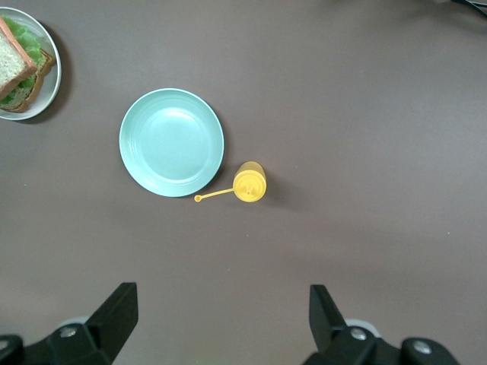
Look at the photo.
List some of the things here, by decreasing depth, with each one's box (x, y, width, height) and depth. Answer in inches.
1. white plate: [0, 7, 62, 114], 22.0 in
2. turquoise plate: [119, 89, 105, 108], 22.0 in
3. sandwich: [0, 16, 56, 97], 20.4 in
4. yellow plastic bottle: [195, 161, 71, 41], 16.6 in

